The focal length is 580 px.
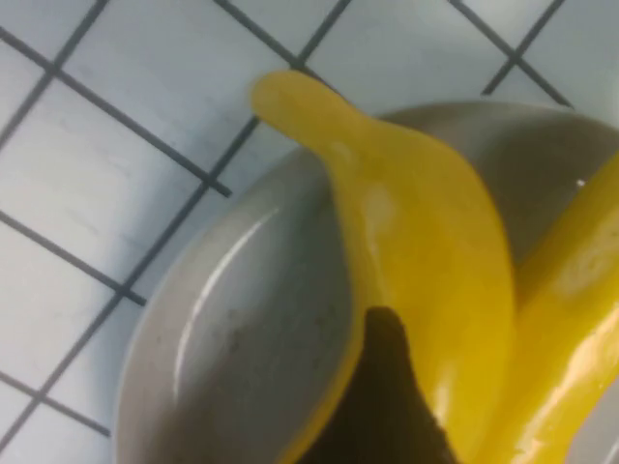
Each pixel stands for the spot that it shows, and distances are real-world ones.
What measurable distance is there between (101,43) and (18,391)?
10.0cm

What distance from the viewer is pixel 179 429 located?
0.176 m

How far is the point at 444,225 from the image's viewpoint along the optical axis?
5.46 inches

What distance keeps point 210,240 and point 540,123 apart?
9.8cm

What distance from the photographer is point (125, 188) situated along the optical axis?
0.529 feet

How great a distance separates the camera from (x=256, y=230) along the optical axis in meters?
0.168

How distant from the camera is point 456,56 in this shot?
16.8 cm

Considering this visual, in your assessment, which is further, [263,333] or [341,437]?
[263,333]

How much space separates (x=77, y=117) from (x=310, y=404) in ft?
0.351

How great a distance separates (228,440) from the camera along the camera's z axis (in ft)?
0.593

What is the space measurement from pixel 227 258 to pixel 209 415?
49 millimetres

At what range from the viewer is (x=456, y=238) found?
5.49 inches

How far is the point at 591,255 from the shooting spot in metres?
0.145

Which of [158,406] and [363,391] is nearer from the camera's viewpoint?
[363,391]

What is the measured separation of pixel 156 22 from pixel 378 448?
0.125 meters

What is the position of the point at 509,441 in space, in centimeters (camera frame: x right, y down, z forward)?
(5.0, 4.9, 14.7)

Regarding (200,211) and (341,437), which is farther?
(200,211)

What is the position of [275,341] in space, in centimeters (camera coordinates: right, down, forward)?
(-1.0, 2.9, 17.7)

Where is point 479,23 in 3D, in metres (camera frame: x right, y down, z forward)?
(0.049, -0.063, 0.169)

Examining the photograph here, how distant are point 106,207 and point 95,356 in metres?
0.044

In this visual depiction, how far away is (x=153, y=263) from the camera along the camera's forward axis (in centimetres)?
16.7
